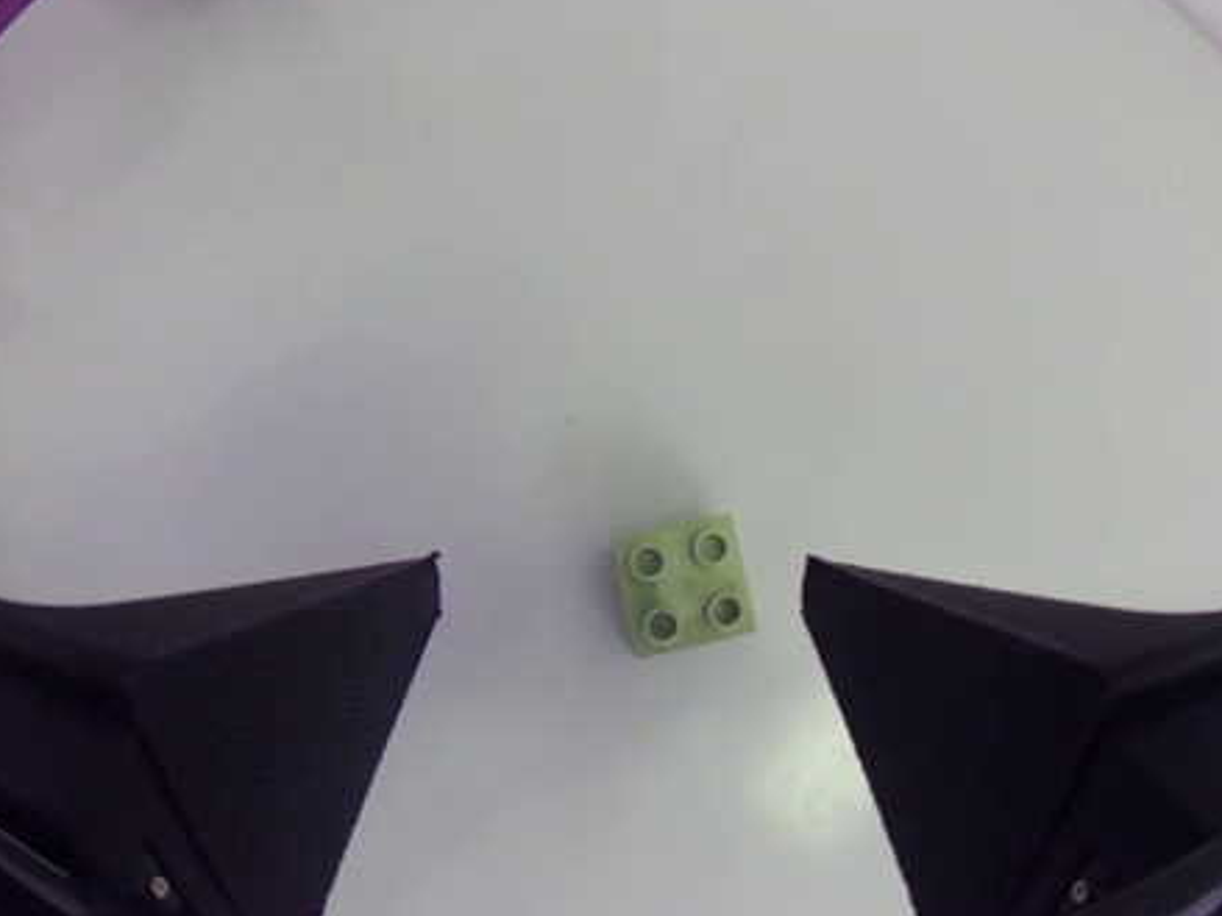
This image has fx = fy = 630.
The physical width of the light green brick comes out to 32mm.
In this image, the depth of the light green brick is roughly 155mm.
